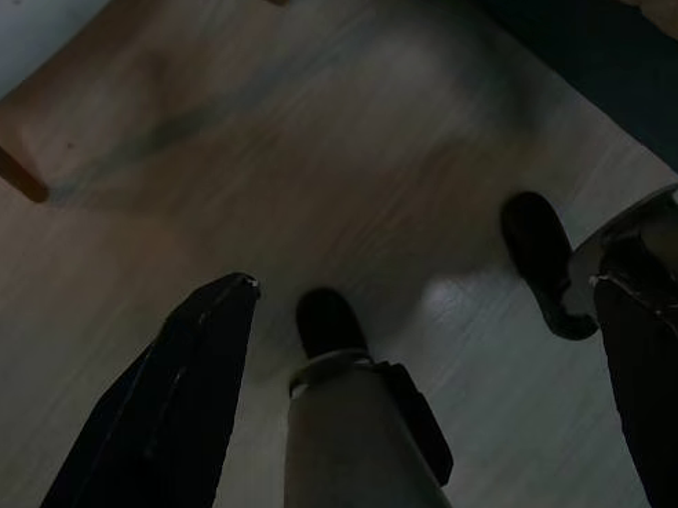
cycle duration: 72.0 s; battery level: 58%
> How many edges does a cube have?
12
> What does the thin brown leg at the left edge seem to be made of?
Wood, by the look of it
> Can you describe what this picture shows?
A dim, downward view of a pale floor with two dark gripper fingers in the foreground, dark foot-like shapes below, and parts of furniture at the edges.
> does the spot at (514, 152) exceed 140 cm in distance from the camera
Reply YES or NO.
NO.
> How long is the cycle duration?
72.0 s
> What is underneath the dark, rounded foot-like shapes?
The floor
> how far away is the floor at (349, 138) from the camera in this shot
In cm, please. A rough figure will do. Use a full sentence.
Looking through the camera, the floor at (349, 138) is about 65 cm away.
